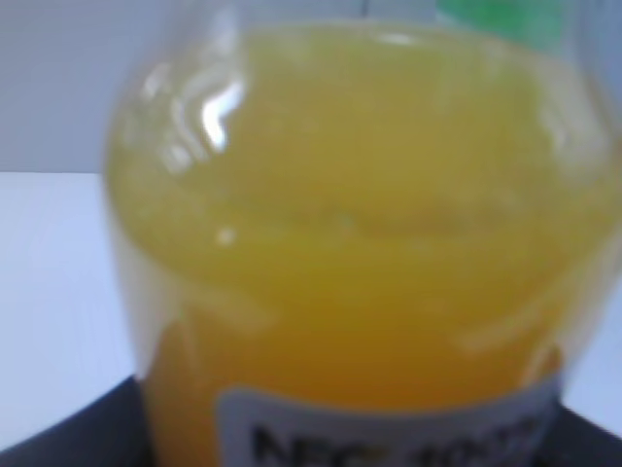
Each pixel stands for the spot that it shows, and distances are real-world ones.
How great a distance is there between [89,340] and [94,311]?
2.0 cm

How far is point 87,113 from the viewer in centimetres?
35.2

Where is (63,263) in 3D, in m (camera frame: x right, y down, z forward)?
(-0.145, 0.025, 0.279)

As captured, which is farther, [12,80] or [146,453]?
[12,80]

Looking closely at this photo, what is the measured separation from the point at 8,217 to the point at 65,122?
8.4 cm

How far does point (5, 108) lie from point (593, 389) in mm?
407

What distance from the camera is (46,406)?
0.203 metres

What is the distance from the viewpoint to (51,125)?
35.4 centimetres

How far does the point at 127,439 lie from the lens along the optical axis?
0.068m

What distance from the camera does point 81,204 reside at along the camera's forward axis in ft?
1.086

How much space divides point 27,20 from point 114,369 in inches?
9.41

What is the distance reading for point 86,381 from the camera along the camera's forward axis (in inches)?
8.45

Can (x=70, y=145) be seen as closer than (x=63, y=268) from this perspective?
No

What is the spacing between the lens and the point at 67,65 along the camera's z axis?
13.12 inches

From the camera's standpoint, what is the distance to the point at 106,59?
333 millimetres

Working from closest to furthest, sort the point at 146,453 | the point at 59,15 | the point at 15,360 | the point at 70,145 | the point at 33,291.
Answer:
1. the point at 146,453
2. the point at 15,360
3. the point at 33,291
4. the point at 59,15
5. the point at 70,145

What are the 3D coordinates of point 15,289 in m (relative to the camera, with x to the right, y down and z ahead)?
(-0.160, 0.037, 0.258)

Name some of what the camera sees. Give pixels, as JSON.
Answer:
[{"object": "bottle", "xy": [360, 243]}]
